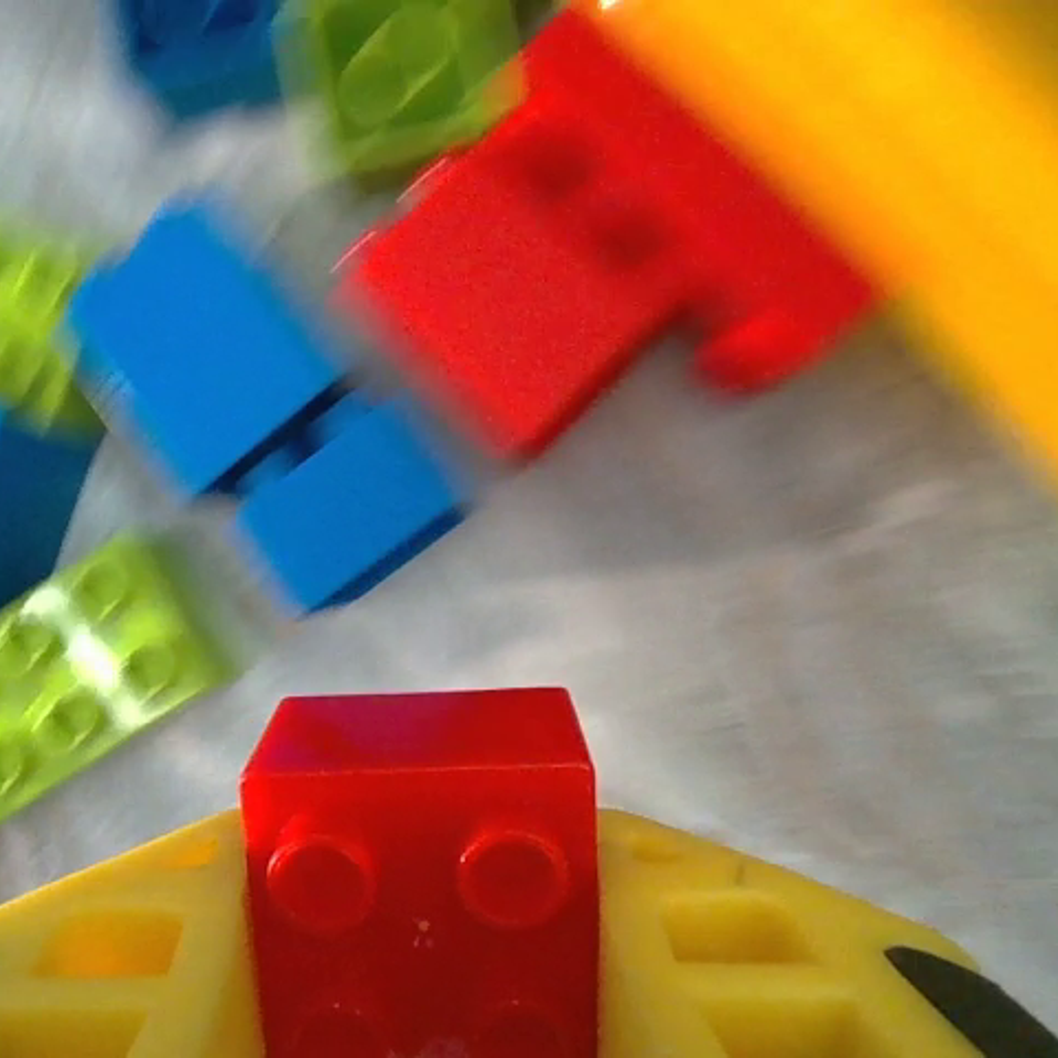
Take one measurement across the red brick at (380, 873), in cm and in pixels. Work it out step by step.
Real size ≈ 3.1 cm
Endpoints: (247, 873), (598, 873)
Size in pixels = 598 - 247 = 351 px
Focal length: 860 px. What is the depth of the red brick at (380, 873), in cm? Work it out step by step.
Depth = focal length * real size / size in pixels = 860 * 3.1 / 351 = 7.6 cm
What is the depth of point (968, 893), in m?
0.145
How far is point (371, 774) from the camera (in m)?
0.074
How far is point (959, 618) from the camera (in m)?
0.147
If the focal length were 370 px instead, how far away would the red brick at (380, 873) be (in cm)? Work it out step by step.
Depth = focal length * real size / size in pixels = 370 * 3.1 / 351 = 3.3 cm
